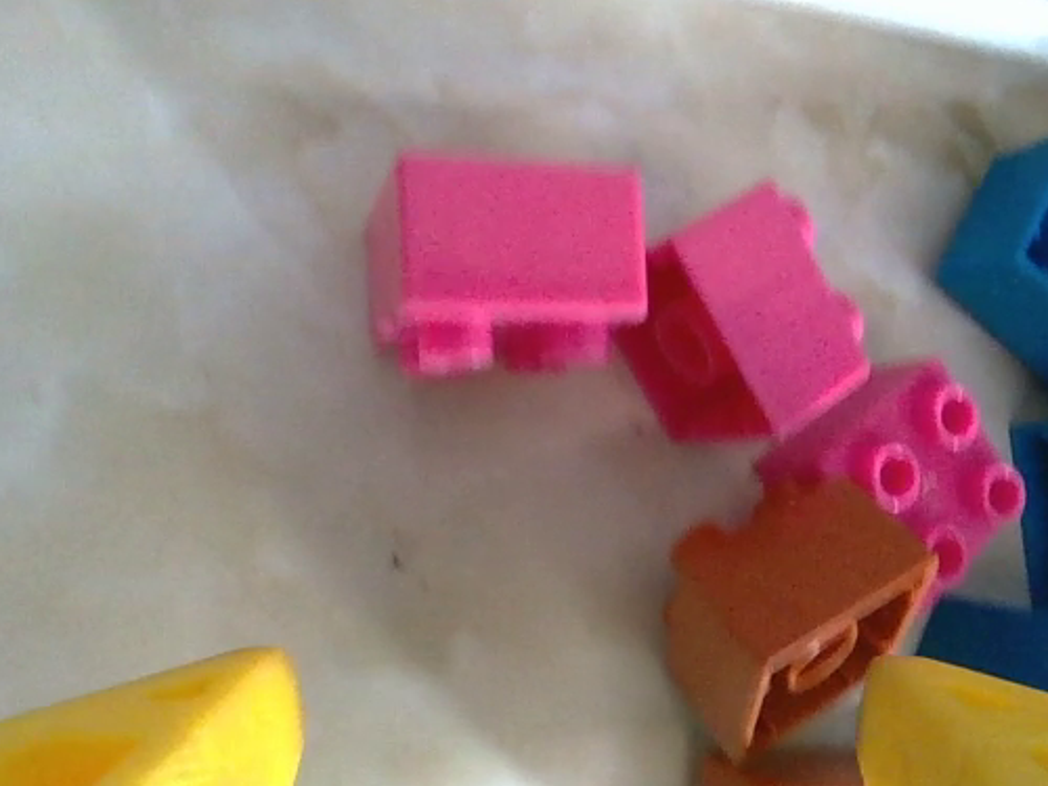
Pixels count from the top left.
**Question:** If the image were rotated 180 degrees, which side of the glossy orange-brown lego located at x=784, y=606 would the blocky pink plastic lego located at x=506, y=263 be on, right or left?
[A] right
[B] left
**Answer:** [A] right

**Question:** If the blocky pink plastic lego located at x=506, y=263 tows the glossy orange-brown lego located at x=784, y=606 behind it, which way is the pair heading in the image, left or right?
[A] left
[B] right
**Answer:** [A] left

